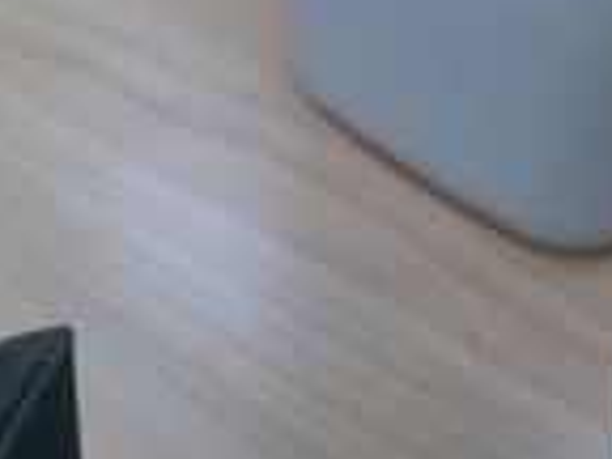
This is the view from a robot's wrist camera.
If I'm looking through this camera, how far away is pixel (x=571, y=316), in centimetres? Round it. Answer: I'd estimate 20cm.
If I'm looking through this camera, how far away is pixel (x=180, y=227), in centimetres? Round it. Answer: I'd estimate 21cm.
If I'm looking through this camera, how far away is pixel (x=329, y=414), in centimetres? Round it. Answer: I'd estimate 18cm.
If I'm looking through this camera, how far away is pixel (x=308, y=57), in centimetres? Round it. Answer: I'd estimate 22cm.
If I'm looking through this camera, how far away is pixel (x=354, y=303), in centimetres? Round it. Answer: I'd estimate 20cm.
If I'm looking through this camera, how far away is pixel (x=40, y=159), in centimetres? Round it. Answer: I'd estimate 23cm.
